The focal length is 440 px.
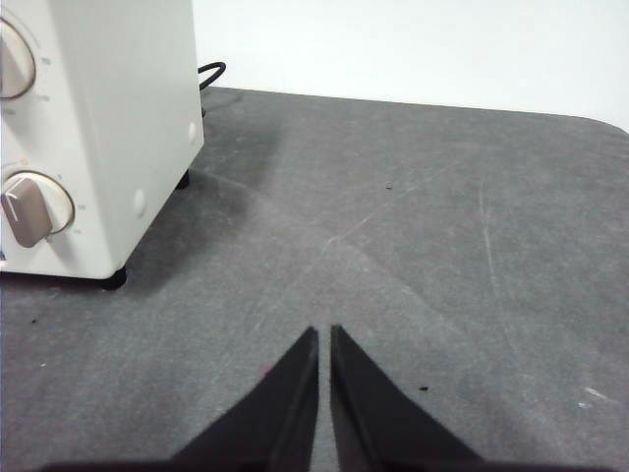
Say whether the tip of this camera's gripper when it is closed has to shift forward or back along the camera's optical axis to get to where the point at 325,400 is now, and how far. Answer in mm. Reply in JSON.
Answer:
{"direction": "forward", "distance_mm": 114}

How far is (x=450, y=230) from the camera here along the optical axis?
1.273 feet

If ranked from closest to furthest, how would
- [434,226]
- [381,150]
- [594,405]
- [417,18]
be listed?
[594,405] < [434,226] < [381,150] < [417,18]

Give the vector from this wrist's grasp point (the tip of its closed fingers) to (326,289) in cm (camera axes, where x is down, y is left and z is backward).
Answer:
(0.9, -0.2, -18.9)

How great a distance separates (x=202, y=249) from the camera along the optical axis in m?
0.34

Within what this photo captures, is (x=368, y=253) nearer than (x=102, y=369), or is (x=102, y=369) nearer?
(x=102, y=369)

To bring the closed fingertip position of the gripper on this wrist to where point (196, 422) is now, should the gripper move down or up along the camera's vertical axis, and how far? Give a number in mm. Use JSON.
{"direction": "down", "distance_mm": 64}

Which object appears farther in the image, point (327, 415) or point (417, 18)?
point (417, 18)

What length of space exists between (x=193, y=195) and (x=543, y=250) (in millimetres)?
309

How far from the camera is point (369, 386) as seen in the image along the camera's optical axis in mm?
86

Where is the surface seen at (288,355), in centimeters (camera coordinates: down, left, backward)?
(2.8, 0.8, -10.1)

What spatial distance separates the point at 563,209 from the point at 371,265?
22.4cm

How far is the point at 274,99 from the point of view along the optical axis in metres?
0.65

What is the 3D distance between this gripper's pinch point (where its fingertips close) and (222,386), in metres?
0.14

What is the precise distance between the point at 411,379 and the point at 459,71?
520mm

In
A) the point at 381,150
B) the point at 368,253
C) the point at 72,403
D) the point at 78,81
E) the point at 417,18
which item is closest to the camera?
the point at 78,81

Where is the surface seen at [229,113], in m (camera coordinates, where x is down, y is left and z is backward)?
(-0.161, 0.123, -0.588)

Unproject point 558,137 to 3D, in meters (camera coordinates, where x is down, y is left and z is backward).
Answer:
(-0.133, -0.321, -0.606)

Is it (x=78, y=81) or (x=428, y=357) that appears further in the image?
(x=428, y=357)

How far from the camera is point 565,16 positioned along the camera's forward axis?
58.8cm

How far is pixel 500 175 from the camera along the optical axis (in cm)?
48.9

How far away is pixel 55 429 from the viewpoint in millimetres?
214

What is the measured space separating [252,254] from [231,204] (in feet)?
0.26

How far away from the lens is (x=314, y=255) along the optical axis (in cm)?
34.5

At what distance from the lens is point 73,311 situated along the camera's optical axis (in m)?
0.28

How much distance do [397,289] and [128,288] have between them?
185mm

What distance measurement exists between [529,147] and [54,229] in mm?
531
